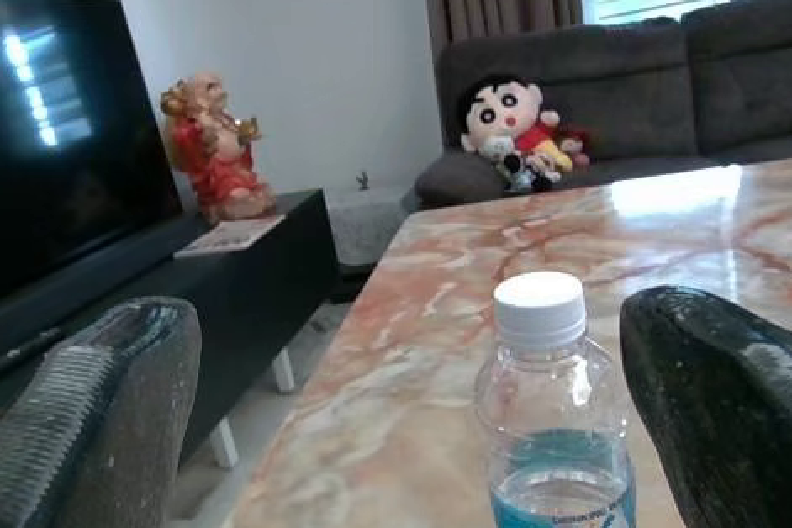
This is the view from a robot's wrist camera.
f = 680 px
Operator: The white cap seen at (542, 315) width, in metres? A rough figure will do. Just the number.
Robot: 0.03
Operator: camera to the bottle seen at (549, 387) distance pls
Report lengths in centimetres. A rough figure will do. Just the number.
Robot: 21
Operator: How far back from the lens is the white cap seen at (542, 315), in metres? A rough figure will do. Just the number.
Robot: 0.21
